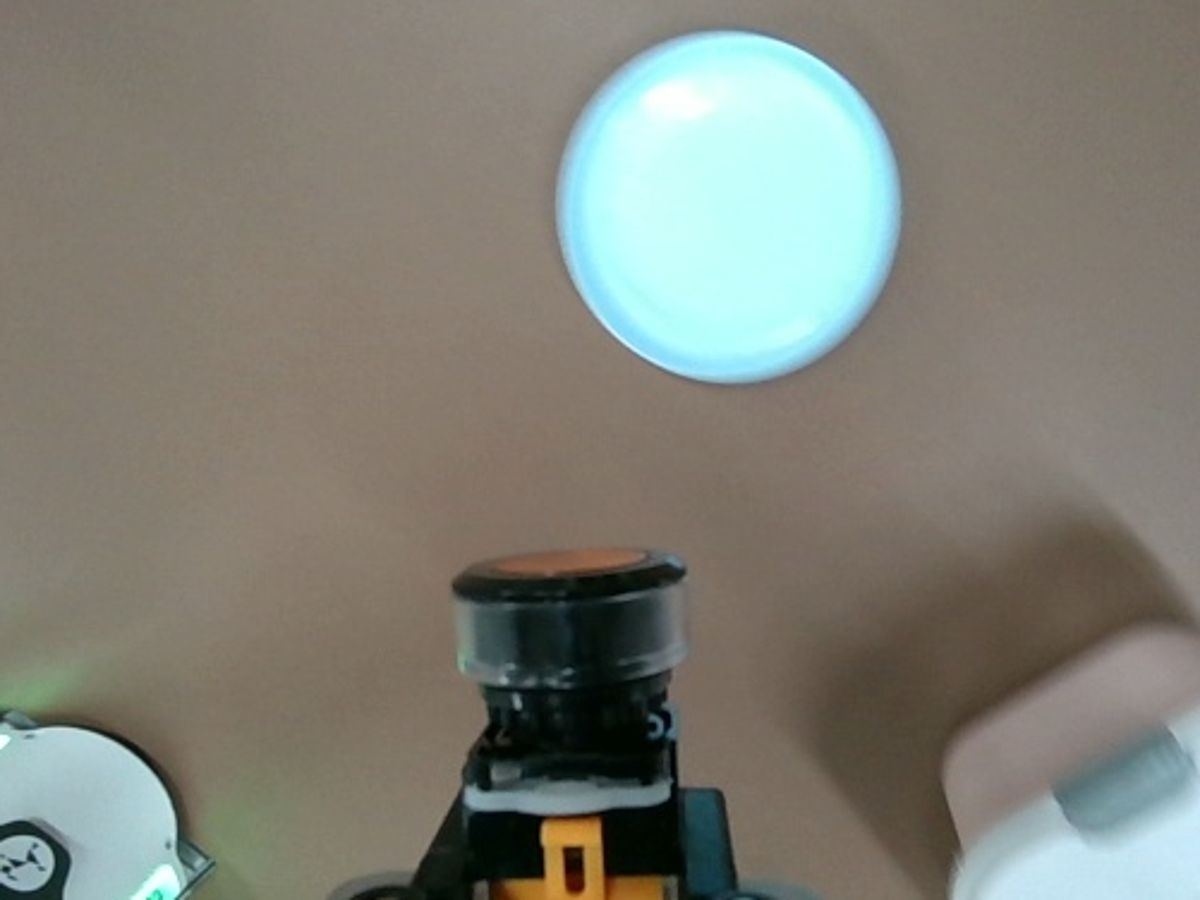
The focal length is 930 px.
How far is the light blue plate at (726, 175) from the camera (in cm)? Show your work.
Real size ~ 18.9 cm
Opposite edges: (729, 32), (729, 381)
Apparent size = 381 - 32 = 349 px
Distance from the camera = focal length * real size / apparent size = 930 * 18.9 / 349 = 50.4 cm
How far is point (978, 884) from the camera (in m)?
0.489
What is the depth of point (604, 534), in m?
0.602
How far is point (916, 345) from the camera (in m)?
0.555
